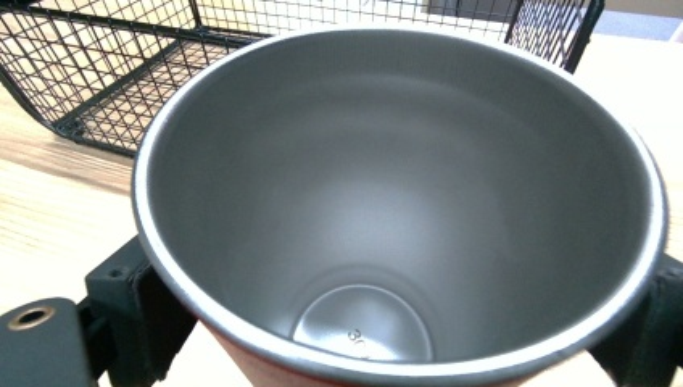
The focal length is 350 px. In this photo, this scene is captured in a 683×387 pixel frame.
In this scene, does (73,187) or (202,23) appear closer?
(73,187)

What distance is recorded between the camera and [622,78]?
322mm

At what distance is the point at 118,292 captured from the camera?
5.9 centimetres

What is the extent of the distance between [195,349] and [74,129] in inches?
8.37

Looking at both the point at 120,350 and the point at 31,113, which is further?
the point at 31,113

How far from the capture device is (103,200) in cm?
22.6

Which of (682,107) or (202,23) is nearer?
(682,107)

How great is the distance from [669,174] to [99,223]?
374mm

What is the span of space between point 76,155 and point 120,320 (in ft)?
0.835

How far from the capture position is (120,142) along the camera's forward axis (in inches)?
10.40

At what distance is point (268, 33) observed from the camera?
397 mm

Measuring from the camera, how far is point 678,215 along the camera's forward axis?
0.214 meters

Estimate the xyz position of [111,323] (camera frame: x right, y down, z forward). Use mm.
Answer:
(-40, 23, 61)

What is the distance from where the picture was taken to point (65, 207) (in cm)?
22.3

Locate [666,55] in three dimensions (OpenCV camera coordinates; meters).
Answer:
(0.326, -0.138, 0.350)

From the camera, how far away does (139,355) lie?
6.3 centimetres

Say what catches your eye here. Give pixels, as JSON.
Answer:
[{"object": "cup", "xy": [387, 321]}]

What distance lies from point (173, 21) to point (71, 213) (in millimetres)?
302
